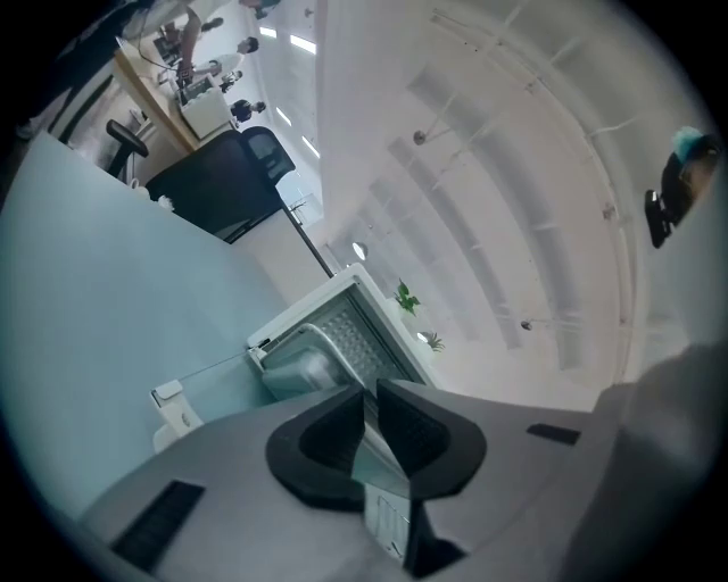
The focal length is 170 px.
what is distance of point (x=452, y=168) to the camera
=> About 224.1cm
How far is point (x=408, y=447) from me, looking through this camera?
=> About 7.6cm
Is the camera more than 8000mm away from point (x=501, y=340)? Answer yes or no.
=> No
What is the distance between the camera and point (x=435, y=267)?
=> About 413.4cm
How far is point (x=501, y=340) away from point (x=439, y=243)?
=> About 279.9cm
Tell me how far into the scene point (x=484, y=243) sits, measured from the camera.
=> About 272.9cm
